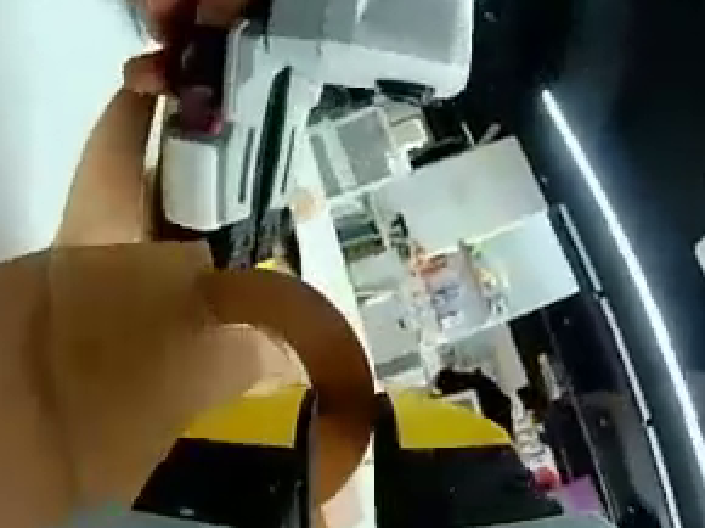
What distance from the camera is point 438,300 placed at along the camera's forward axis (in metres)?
3.89

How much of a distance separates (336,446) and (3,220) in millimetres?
197

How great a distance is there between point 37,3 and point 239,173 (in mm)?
235

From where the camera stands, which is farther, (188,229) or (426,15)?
(188,229)

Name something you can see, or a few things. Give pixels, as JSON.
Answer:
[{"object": "box", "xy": [10, 390]}]

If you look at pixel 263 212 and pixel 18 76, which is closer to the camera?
pixel 263 212

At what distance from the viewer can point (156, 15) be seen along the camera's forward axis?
0.15 meters

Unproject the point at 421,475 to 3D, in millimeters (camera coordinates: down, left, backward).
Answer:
(38, -12, -85)

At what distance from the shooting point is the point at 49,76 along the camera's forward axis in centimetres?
26.6

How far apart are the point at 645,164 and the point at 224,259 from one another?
344.1 centimetres

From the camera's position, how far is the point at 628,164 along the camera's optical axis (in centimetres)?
315.2

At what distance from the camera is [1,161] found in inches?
8.41

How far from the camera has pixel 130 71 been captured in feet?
0.52

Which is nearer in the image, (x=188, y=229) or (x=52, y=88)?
(x=188, y=229)

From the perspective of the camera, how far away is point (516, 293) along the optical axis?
3.92 metres

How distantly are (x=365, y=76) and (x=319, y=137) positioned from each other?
2.71 meters

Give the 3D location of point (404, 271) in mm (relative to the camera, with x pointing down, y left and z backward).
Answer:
(55, -360, -3550)

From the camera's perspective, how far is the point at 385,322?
320.6 cm
